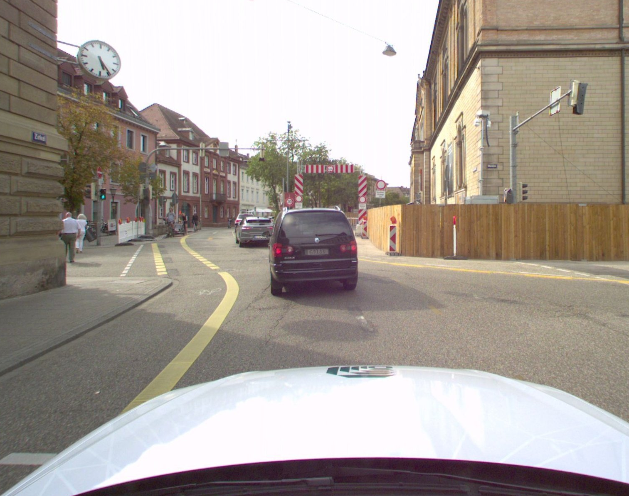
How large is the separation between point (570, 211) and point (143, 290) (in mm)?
13618

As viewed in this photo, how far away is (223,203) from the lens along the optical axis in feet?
206

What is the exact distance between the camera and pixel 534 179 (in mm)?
18287

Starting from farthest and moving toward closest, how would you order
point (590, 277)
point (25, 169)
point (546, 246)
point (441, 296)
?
point (546, 246) > point (590, 277) > point (25, 169) > point (441, 296)

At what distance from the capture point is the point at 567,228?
1352 centimetres

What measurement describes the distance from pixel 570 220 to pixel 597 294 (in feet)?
23.8

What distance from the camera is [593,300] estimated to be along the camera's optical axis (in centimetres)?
706

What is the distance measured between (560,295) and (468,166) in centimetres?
1610

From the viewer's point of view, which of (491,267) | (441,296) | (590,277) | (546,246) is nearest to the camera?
(441,296)

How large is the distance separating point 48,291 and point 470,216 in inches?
491

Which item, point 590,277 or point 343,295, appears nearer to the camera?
point 343,295

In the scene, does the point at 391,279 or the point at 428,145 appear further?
the point at 428,145

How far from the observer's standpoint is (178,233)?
29.7 meters

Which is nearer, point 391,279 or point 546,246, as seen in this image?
point 391,279

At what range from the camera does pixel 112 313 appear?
6.98 metres

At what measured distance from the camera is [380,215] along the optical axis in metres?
19.4

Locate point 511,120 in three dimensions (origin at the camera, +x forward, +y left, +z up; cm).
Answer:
(1653, -868, 551)

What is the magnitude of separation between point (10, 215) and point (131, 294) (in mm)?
2602

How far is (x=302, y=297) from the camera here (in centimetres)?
792

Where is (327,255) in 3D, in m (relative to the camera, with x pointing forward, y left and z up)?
(7.52, -0.28, -0.13)

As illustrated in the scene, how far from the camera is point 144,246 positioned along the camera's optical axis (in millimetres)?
21226

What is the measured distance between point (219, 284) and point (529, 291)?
698 cm

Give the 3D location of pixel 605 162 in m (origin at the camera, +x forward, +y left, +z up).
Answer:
(17.69, -13.98, 4.03)
